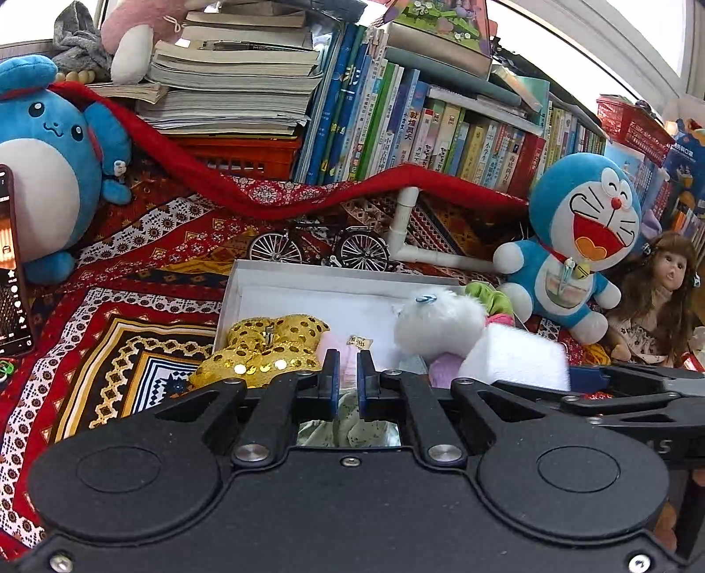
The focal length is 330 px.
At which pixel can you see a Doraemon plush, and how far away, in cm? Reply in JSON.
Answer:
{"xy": [577, 238], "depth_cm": 32.3}

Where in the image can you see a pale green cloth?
(348, 423)

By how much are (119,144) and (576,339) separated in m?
0.623

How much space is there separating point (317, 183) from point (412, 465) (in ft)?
1.312

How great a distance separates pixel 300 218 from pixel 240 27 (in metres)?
0.266

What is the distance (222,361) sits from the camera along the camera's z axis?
18.1cm

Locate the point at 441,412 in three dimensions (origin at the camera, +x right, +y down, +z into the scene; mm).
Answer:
(23, 34, 75)

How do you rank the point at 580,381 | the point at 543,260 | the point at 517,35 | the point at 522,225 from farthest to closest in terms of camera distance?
the point at 517,35 > the point at 522,225 > the point at 543,260 > the point at 580,381

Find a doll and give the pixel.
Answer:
(661, 291)

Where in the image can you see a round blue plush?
(49, 168)

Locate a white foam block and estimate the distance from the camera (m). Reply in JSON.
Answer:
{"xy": [516, 355], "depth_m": 0.167}

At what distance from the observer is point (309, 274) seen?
1.077 feet

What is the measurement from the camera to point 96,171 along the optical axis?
10.39 inches

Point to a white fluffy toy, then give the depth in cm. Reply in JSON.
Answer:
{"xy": [436, 322], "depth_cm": 24.2}

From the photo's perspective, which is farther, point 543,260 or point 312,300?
point 543,260

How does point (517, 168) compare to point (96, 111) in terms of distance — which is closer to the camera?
point (96, 111)

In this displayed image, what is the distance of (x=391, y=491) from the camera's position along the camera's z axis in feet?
0.161

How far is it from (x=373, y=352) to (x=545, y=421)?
23.1cm

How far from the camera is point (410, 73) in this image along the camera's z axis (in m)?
0.364

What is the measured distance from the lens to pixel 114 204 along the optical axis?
325mm

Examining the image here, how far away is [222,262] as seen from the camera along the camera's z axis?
36.1 cm

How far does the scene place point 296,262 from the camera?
37.3 centimetres

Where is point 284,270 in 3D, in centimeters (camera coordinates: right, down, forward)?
(-6.5, -0.7, 32.2)
